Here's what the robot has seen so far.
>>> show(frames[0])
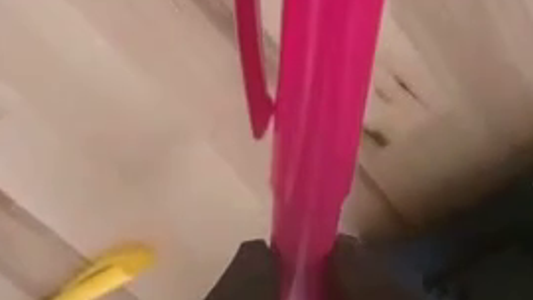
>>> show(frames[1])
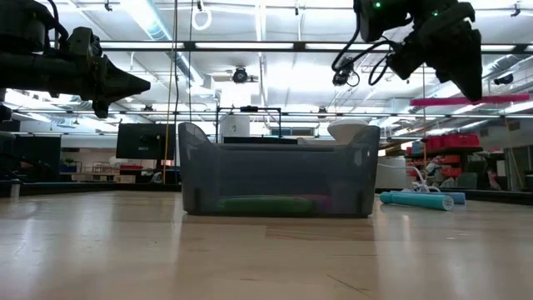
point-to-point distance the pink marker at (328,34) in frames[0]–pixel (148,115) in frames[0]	19.8 cm
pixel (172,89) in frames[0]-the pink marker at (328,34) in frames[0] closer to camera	the pink marker at (328,34) in frames[0]
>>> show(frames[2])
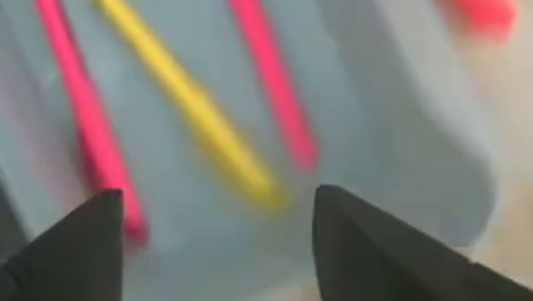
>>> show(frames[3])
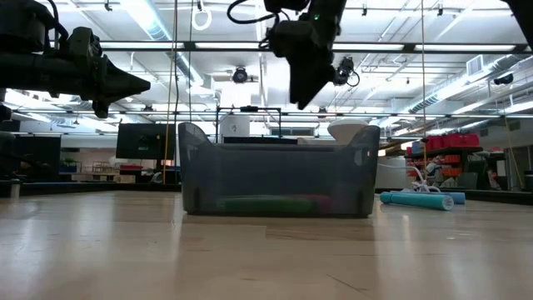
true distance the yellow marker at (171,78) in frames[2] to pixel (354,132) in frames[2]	8.3 cm
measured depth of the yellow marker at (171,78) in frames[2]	25.0 cm
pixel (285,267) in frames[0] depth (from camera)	9.7 cm
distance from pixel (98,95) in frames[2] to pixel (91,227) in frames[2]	17.9 cm
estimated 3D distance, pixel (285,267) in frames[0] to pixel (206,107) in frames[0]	17.3 cm
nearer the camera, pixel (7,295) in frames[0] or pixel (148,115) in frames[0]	pixel (148,115) in frames[0]
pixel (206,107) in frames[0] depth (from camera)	26.5 cm
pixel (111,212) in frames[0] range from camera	29.9 cm
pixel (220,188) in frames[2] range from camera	26.4 cm
